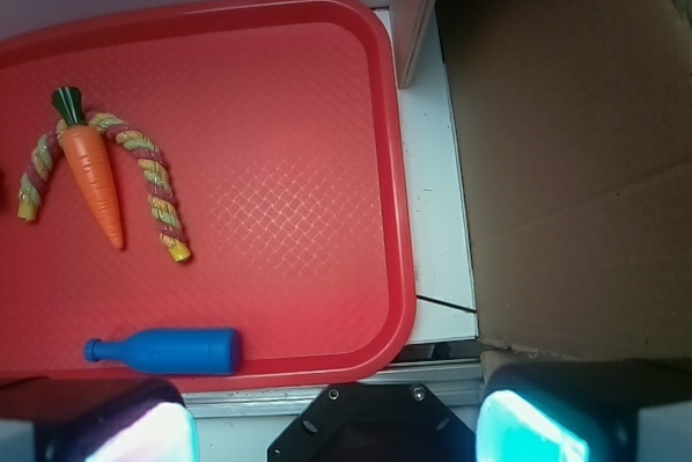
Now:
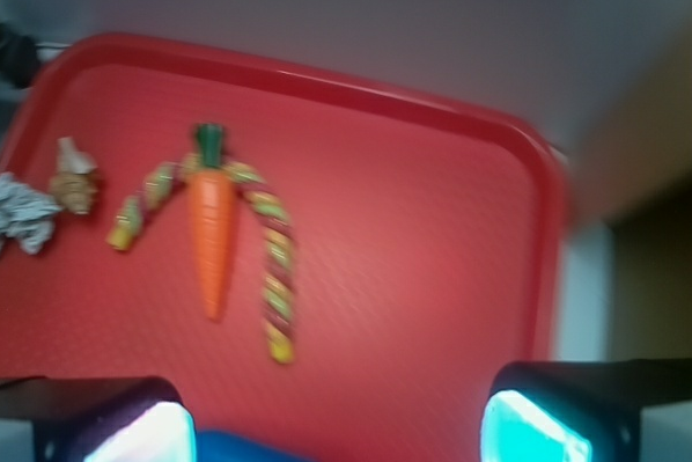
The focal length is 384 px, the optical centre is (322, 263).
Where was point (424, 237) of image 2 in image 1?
[275, 123]
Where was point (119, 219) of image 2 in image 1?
[20, 196]
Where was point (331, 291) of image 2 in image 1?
[209, 193]
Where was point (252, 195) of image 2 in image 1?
[120, 136]
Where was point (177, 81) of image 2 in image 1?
[34, 66]
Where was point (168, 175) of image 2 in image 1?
[45, 144]
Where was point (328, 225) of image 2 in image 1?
[191, 140]
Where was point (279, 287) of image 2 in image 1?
[163, 204]
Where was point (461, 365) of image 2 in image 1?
[334, 218]
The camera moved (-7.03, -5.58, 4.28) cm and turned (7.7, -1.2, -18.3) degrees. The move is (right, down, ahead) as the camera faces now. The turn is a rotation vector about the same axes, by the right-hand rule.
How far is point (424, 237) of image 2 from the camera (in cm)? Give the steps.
Match in image 1: (275, 123)
Lens distortion: small
With the camera's turn undone = (275, 123) rotated by (-7.7, 1.2, 18.3) degrees = (321, 172)
Shift in x = 321 - 424 = -103 px
Pixels from centre = 321 - 322 = -1 px
Depth = (focal length * move right - pixels from centre * move ahead) / shift = (384 * (-7.03) - (-1) * 4.28) / (-103) = (-2699.52 - (-4.28)) / (-103) = -2695.24 / (-103) = 26.2 cm
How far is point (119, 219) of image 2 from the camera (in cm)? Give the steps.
Match in image 1: (20, 196)
Lens distortion: too large to triangulate
Depth ~ 25.3 cm
